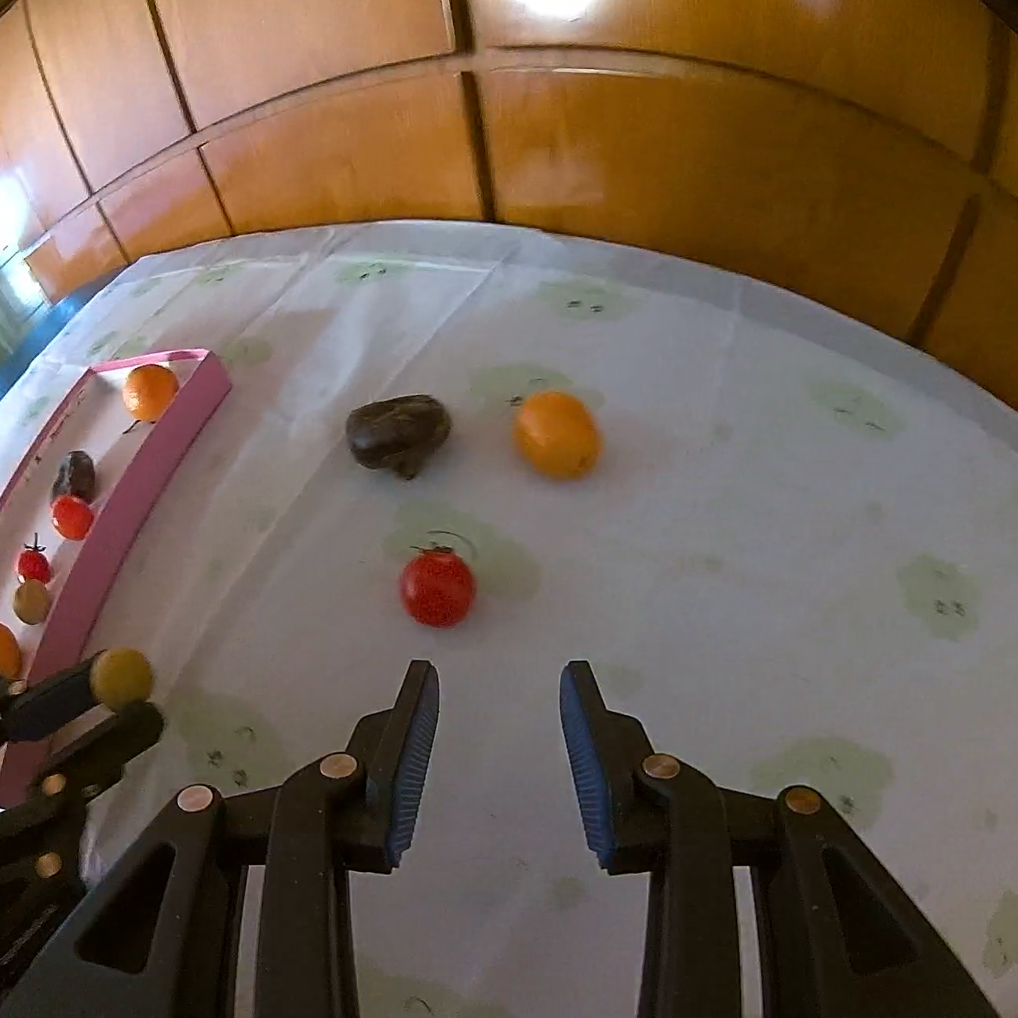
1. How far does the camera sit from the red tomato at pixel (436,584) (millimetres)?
169 mm
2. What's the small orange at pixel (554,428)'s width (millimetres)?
41 mm
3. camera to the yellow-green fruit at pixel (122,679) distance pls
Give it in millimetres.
120 mm
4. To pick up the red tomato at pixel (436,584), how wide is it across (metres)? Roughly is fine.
0.03 m
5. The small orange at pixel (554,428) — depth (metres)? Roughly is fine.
0.19 m
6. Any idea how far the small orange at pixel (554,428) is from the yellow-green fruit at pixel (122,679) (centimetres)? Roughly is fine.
19 cm
